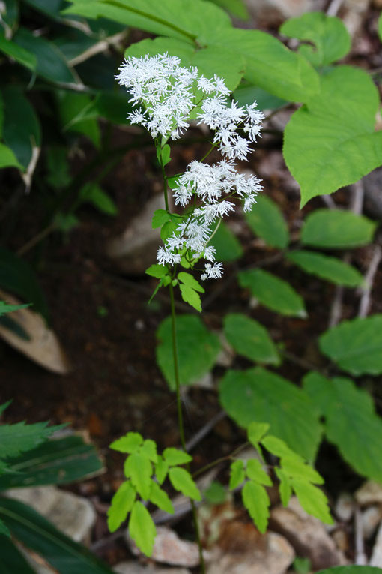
distance the broad green leaf located at 269,63 to the green leaf located at 272,407 - 30.8 centimetres.
lens-to-stone located at 60,509 distance - 68.9 centimetres.
the broad green leaf located at 269,63 camera range - 50.8 centimetres.
viewer distance to the green leaf located at 272,407 - 68.4 centimetres.
farther one between the spot at 292,214 and the spot at 110,302 - The spot at 292,214.
camera depth of the spot at 59,337 - 79.1 centimetres.
est. distance the stone located at 60,509 to the spot at 292,214 - 46.2 centimetres.
